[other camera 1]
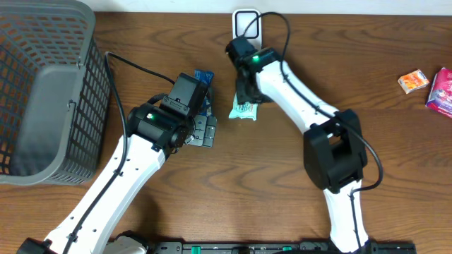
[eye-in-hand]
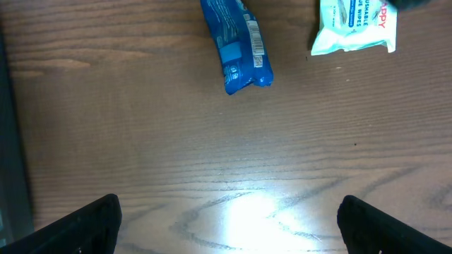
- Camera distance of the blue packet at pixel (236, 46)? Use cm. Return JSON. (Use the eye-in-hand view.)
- {"answer_cm": 23.3}
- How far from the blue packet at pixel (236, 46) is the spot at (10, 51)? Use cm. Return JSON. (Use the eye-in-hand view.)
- {"answer_cm": 28.1}
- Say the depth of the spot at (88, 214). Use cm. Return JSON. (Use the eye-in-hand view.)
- {"answer_cm": 7.8}
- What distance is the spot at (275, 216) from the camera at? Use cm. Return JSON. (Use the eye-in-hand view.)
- {"answer_cm": 27.8}
